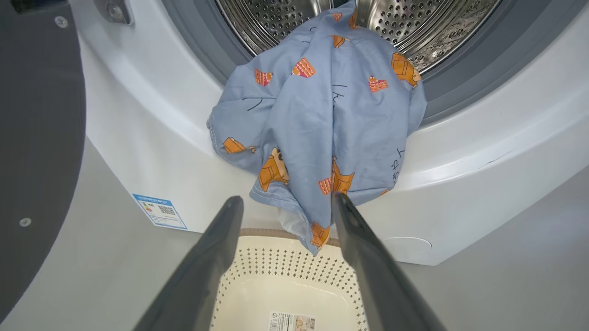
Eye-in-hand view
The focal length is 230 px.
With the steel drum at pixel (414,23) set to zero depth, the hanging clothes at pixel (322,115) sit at -246 mm.
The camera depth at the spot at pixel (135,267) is 414 mm.
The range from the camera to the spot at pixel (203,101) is 233 mm.
